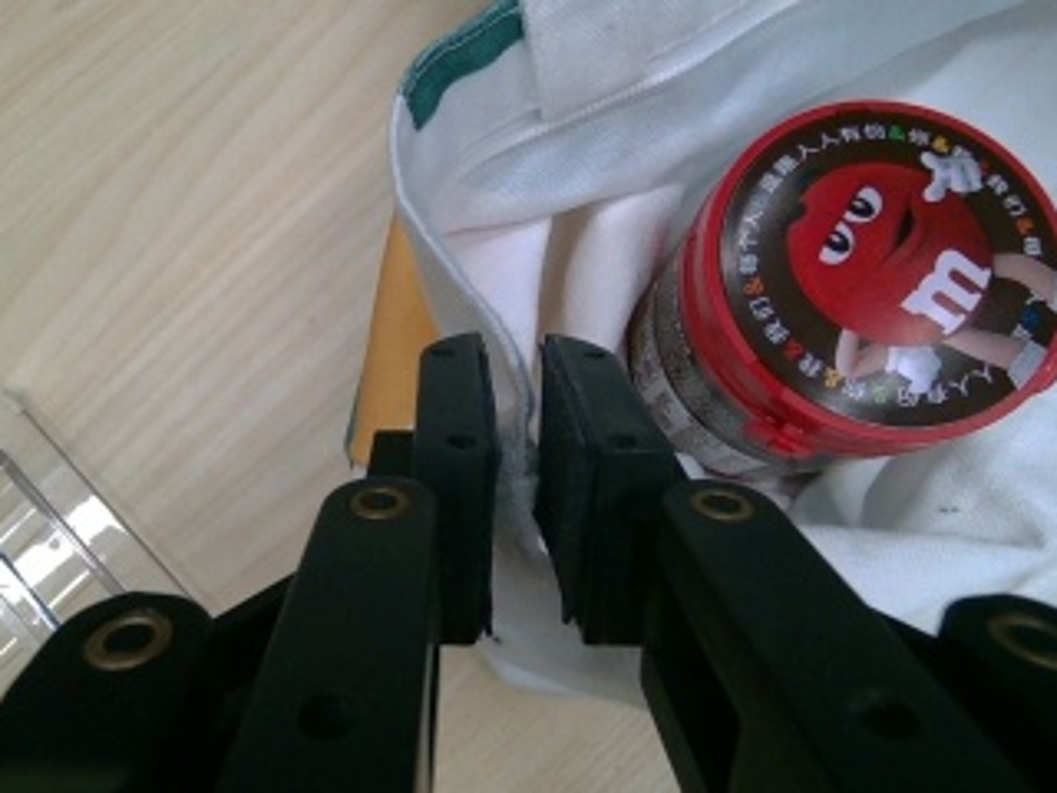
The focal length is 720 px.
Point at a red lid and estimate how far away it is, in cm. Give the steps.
Location: (876, 275)
Edges: (724, 382), (1032, 176)
Apparent size = √((1032 − 724)² + (382 − 176)²) = 371 px
Real size ≈ 6.6 cm
Depth = focal length × real size / apparent size = 720 × 6.6 / 371 = 12.8 cm
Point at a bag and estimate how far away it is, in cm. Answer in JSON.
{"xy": [579, 110], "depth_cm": 15.0}
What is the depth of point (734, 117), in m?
0.169
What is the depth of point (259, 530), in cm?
19.4
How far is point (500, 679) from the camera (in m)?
0.184
